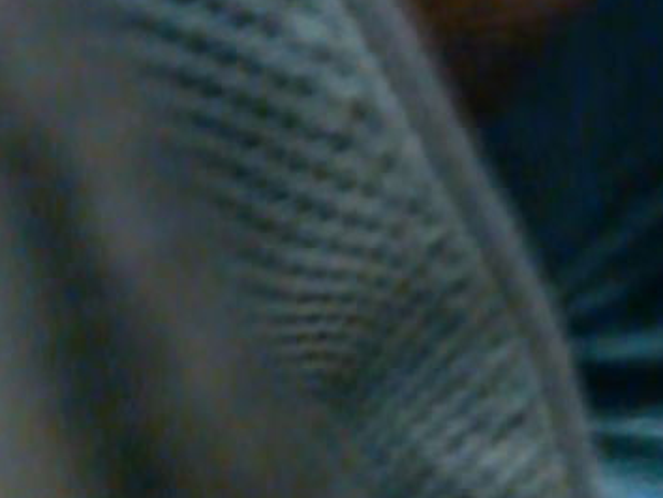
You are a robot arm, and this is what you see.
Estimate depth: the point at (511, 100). 73 mm
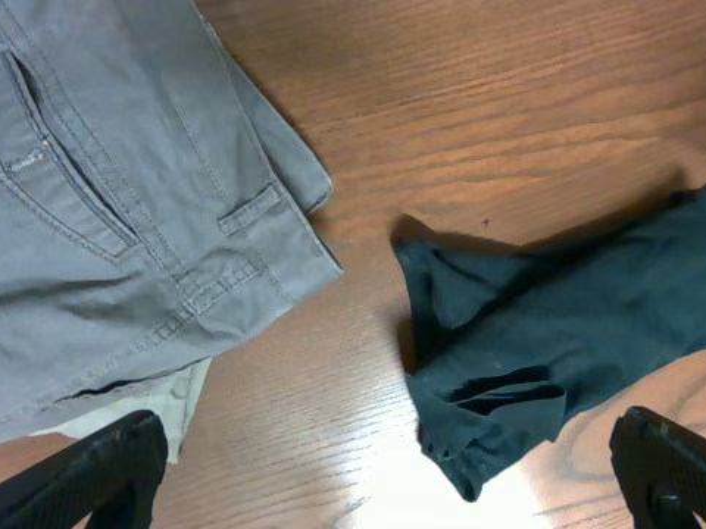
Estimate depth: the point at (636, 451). 83 mm
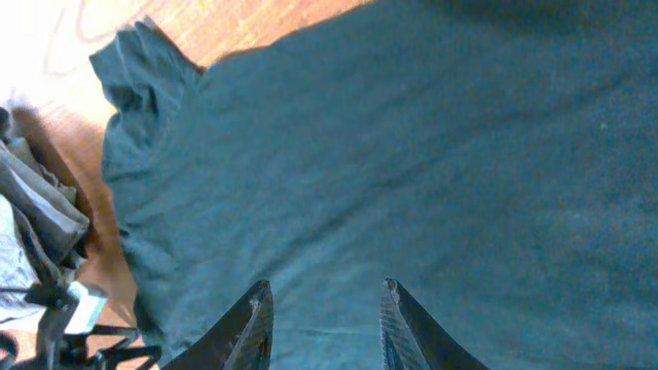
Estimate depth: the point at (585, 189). 203 mm
